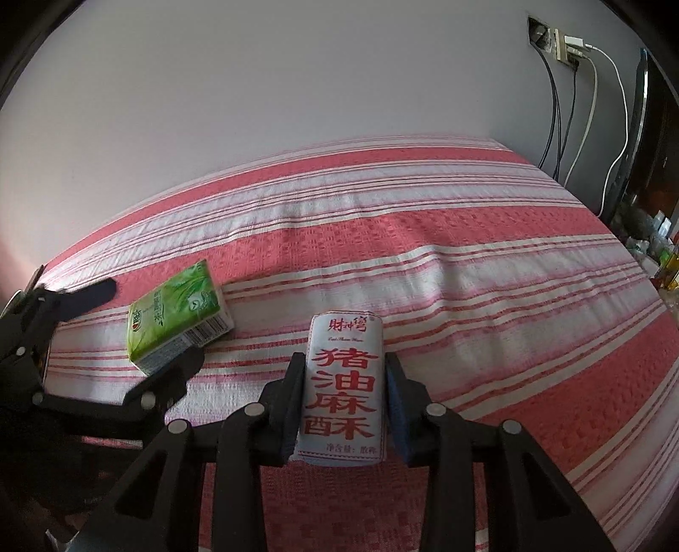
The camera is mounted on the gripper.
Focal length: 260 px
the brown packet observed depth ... no brown packet visible
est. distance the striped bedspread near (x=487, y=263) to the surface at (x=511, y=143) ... 44.3 cm
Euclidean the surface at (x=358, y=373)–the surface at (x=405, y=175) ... 22.7 cm
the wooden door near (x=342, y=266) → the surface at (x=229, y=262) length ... not in this picture
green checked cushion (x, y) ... not in frame
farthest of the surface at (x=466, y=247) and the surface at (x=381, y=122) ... the surface at (x=381, y=122)
